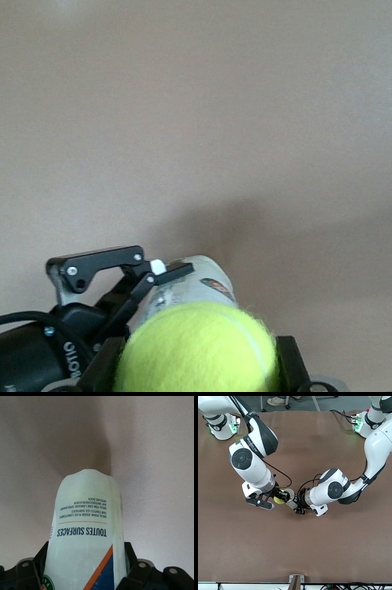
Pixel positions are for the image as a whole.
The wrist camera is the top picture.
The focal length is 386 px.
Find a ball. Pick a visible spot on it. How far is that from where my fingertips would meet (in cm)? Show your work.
Where the fingertips would meet: at (200, 353), depth: about 16.4 cm
Ball: at (196, 374), depth: about 12.0 cm
Ahead = object depth - fingertip depth = 12.0 - 16.4 = -4.4 cm
Right of the fingertips: about 0.2 cm
Down from the fingertips: about -0.9 cm
Distance = sqrt(ahead^2 + right^2 + down^2) = sqrt((-4.4)^2 + 0.2^2 + (-0.9)^2) = 4.5 cm
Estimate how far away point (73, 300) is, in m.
0.239
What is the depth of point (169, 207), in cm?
40.7
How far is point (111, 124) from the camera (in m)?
0.411
